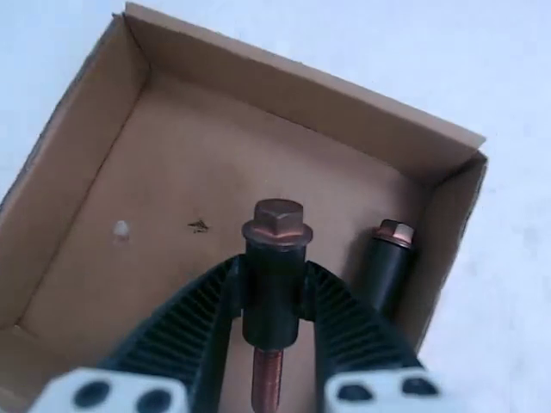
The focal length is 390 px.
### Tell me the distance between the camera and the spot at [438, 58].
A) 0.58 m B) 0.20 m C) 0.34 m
B)

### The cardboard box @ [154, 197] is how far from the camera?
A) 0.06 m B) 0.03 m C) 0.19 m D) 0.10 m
C)

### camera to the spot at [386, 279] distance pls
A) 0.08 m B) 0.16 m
B)

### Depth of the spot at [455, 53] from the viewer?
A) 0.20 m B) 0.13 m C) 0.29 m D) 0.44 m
A)

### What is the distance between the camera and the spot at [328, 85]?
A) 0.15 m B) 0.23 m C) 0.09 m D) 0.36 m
A)

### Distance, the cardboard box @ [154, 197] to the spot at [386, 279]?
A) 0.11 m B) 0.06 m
A)

